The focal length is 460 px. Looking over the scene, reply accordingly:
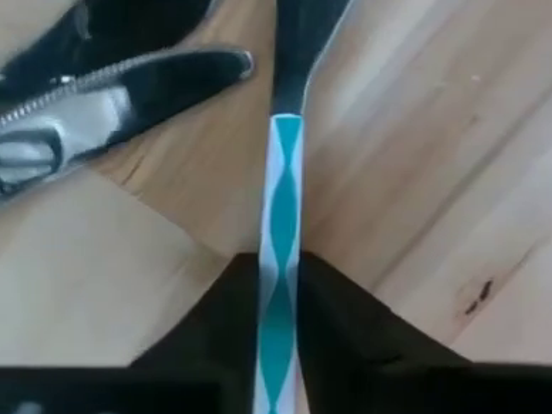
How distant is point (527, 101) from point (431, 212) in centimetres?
3.2

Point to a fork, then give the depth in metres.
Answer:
(279, 194), 0.101 metres

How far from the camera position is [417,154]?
10.7 centimetres

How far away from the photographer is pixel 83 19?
0.279ft

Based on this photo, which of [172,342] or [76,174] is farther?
[76,174]

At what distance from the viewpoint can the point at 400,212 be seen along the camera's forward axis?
111 millimetres

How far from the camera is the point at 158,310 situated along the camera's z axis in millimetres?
109

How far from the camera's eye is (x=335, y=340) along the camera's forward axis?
0.242 feet

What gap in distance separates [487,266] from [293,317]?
0.05 metres

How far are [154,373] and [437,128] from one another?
89 millimetres

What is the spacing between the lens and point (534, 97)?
0.11 meters

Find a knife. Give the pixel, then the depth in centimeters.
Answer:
(23, 151), 9.1 centimeters

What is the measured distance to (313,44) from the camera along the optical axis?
95 mm

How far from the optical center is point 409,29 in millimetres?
98

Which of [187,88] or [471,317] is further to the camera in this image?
[471,317]

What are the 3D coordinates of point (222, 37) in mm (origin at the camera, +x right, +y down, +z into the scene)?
(-11, -34, 91)

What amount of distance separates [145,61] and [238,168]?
29mm

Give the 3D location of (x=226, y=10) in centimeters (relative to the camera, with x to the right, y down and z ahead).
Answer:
(-1.0, -3.9, 9.0)

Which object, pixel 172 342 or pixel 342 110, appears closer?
pixel 172 342
